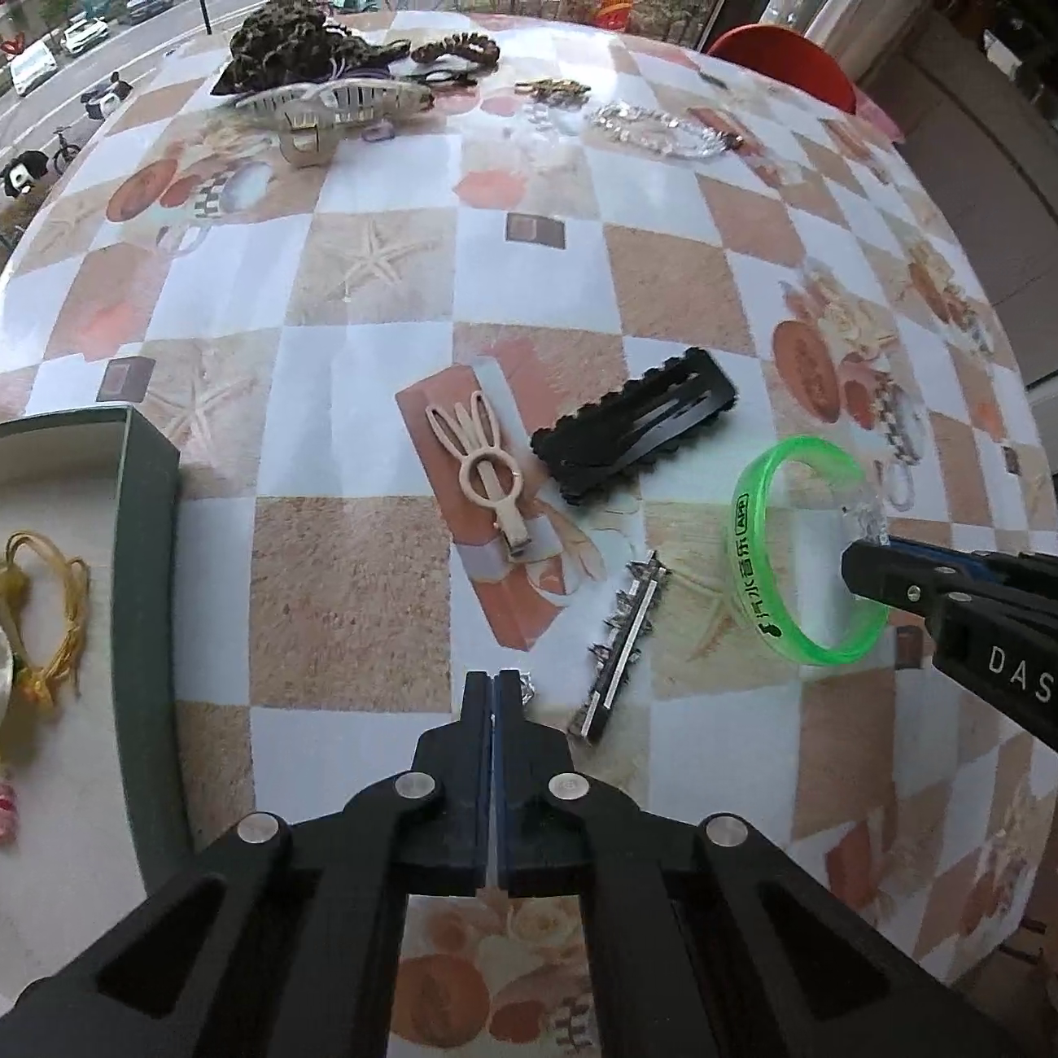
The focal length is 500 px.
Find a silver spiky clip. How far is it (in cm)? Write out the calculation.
Position in the image: (635, 604)
Edges: (577, 736), (657, 558)
Apparent size = sqrt((657 - 577)^2 + (736 - 558)^2) = 195 px
True size ≈ 6.2 cm
Distance = focal length * true size / apparent size = 500 * 6.2 / 195 = 15.9 cm
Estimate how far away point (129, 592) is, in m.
0.112
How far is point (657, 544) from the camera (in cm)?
16.2
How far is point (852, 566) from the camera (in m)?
0.145
